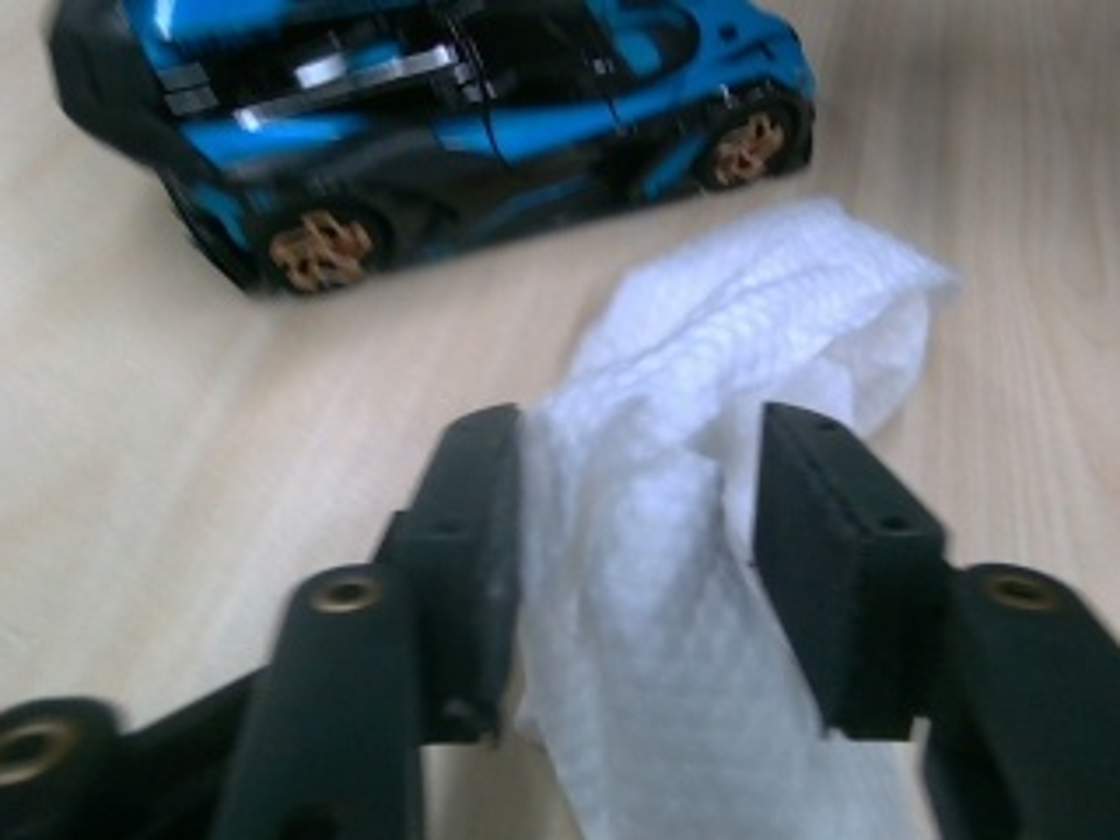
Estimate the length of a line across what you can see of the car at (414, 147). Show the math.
Physical span ~ 13.7 cm
Edges: (117, 147), (810, 147)
Span in pixels = 810 - 117 = 693 px
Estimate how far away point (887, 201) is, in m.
0.18
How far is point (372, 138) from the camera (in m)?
0.13
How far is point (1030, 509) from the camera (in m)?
0.14
